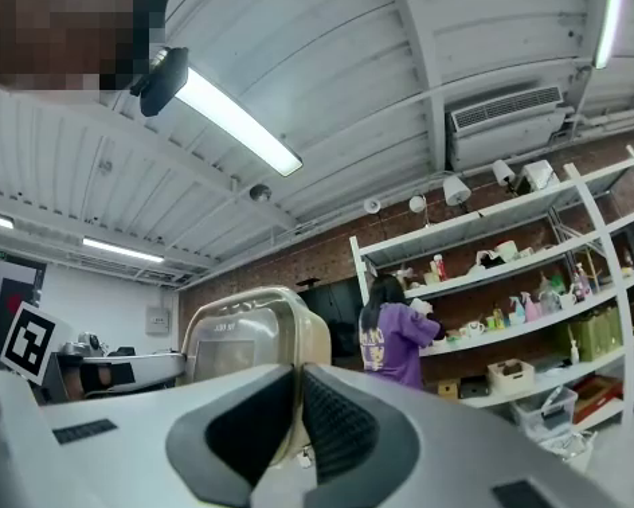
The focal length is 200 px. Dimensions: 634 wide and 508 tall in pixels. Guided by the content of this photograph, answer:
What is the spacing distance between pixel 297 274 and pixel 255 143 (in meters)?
1.706

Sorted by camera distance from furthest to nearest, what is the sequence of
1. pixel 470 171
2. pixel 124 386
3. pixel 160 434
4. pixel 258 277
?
pixel 258 277 → pixel 470 171 → pixel 124 386 → pixel 160 434

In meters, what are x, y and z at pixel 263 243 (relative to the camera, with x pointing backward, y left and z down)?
(-3.003, 0.801, -0.157)

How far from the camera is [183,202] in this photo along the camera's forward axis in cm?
204.2

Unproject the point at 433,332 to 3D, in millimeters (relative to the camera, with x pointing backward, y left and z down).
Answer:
(-961, -620, 406)

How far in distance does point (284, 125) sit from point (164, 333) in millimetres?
4631

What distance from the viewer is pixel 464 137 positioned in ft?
4.685

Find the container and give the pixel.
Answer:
(247,344)

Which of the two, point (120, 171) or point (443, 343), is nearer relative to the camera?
point (443, 343)

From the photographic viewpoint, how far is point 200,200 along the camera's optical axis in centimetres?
211.0

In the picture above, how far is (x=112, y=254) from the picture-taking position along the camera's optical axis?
254.1cm

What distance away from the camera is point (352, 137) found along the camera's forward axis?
1.720m

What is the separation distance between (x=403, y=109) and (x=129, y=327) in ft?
17.930

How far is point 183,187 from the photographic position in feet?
6.056

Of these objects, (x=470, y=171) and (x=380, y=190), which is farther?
(x=380, y=190)

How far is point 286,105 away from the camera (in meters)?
1.337

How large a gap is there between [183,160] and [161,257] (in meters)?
1.773

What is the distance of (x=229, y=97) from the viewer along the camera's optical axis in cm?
92.0
